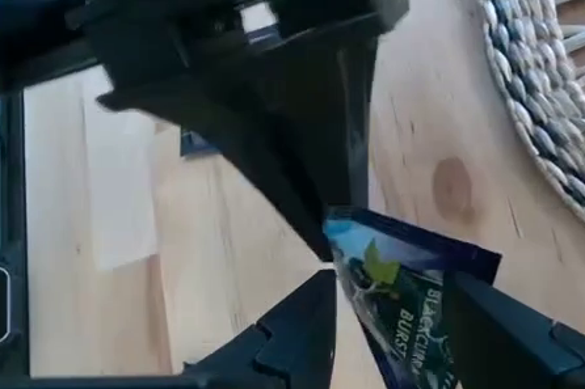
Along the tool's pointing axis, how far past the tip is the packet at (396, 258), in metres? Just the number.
0.010

